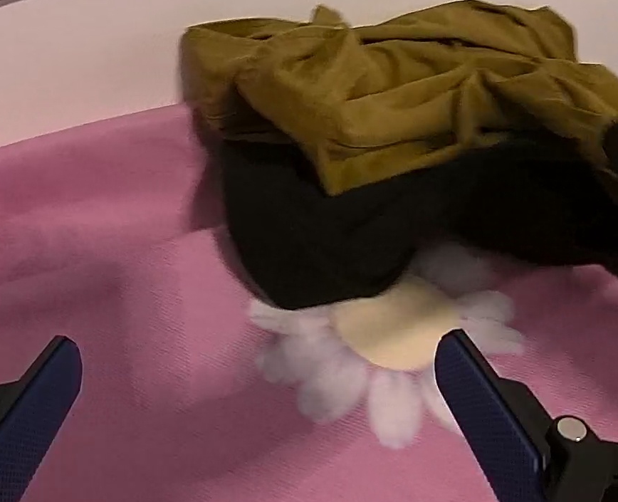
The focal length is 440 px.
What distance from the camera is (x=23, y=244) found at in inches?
8.83

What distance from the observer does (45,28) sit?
182mm

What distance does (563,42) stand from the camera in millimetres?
285

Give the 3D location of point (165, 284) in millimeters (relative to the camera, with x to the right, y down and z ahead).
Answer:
(-67, 16, 197)

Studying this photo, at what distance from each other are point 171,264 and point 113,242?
6.7 cm

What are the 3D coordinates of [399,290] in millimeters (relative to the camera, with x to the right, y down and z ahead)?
(43, 19, 205)

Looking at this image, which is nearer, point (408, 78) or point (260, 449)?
point (260, 449)

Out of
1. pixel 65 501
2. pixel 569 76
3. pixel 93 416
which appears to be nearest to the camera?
pixel 65 501

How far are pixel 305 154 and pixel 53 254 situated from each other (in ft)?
0.539

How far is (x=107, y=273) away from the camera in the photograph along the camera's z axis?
7.77 inches

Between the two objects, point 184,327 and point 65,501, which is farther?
point 184,327

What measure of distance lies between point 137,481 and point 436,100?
0.721ft

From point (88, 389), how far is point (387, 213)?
0.145m

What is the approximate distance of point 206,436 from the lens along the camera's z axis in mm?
154

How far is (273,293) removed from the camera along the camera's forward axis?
0.186 meters

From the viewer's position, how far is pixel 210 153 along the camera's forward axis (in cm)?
25.5

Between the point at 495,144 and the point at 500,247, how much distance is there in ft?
0.188

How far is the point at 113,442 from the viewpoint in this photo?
14.6cm

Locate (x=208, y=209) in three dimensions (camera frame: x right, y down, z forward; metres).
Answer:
(-0.062, -0.025, 0.265)

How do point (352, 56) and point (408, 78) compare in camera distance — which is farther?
point (408, 78)

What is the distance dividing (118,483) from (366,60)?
0.222 m

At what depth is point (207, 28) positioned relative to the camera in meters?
0.217

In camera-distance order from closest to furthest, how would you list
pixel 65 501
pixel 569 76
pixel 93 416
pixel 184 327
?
pixel 65 501
pixel 93 416
pixel 184 327
pixel 569 76
